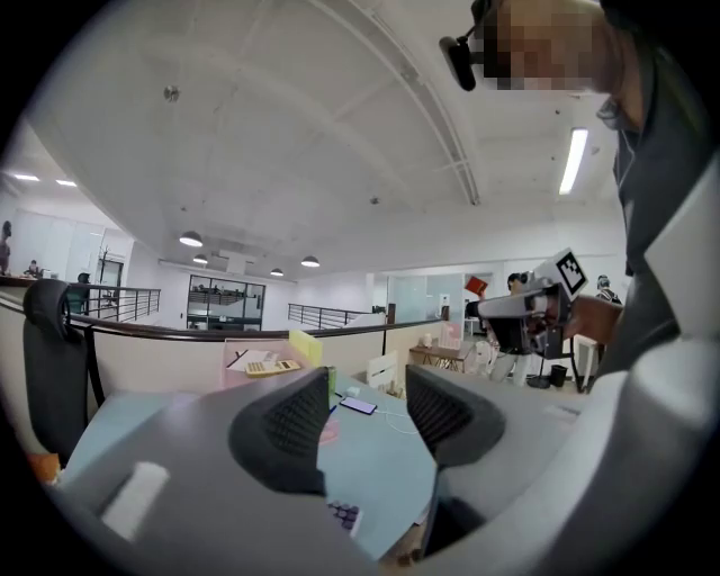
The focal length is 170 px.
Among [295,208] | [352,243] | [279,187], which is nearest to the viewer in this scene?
[279,187]

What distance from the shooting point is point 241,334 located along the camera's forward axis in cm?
67.9

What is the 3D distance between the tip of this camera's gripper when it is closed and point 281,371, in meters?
0.422

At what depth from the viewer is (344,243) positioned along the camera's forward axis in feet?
17.516

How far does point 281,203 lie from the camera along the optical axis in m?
3.751

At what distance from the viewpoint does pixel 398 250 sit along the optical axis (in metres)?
4.185

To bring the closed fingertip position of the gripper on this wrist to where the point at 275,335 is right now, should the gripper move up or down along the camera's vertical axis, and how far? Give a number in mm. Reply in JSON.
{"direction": "down", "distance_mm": 206}

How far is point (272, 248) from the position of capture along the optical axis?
19.511 feet

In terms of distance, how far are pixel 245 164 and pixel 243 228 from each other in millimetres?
2784

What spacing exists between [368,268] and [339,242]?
152.3 cm

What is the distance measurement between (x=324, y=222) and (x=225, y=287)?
4633mm

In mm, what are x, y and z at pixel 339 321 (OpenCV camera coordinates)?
(-774, 1256, 5633)

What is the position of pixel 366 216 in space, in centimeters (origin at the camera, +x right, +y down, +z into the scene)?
(11.6, -187.6, 448.2)

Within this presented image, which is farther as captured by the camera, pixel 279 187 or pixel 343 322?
pixel 343 322

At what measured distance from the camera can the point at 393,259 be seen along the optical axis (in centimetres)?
426.9

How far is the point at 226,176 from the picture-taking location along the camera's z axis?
102.47 inches

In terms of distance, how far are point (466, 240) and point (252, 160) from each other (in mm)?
4523

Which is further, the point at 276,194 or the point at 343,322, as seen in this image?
the point at 343,322

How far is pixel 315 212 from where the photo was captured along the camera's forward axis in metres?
4.224

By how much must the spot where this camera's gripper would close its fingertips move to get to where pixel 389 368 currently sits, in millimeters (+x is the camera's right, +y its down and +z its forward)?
(207, 598, 1108)

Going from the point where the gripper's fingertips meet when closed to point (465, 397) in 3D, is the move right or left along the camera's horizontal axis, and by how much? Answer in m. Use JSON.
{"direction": "right", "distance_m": 0.031}

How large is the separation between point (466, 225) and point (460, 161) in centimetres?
154.6

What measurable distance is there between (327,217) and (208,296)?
5.445 m

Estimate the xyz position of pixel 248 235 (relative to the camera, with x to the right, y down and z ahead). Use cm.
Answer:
(-395.2, -169.1, 511.1)

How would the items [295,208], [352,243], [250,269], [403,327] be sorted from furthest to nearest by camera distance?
1. [250,269]
2. [352,243]
3. [295,208]
4. [403,327]

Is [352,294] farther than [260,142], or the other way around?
[352,294]

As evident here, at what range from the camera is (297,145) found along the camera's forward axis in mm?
2239
